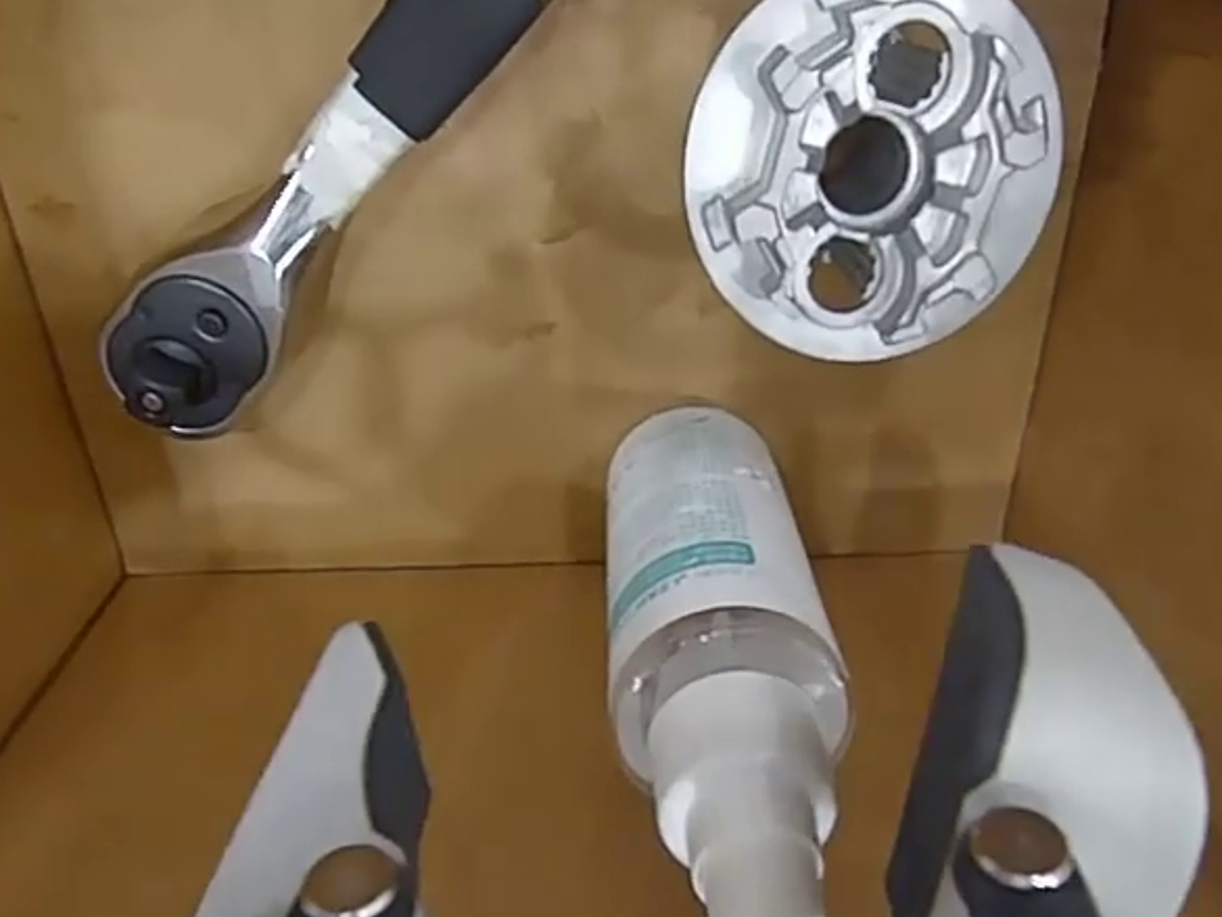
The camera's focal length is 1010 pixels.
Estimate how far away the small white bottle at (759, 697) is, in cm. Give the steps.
Real span: about 3.5 cm
Edges: (617, 729), (845, 678)
Span in pixels = sqrt((845 - 617)^2 + (729 - 678)^2) = 234 px
Depth = focal length * real span / span in pixels = 1010 * 3.5 / 234 = 15.1 cm
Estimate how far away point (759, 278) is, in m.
0.161
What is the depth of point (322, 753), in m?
0.100
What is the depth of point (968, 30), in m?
0.143
